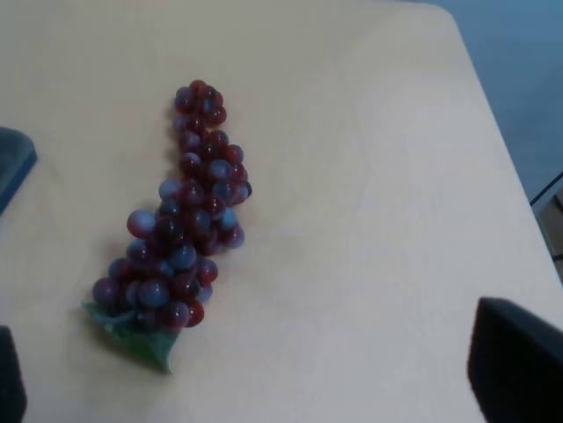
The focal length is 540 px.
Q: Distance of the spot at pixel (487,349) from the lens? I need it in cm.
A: approximately 11.4 cm
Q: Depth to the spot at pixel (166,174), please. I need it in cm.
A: approximately 45.0 cm
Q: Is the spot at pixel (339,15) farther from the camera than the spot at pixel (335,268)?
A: yes
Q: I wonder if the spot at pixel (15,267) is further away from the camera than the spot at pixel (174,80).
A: no
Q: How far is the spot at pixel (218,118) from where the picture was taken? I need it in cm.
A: approximately 46.7 cm
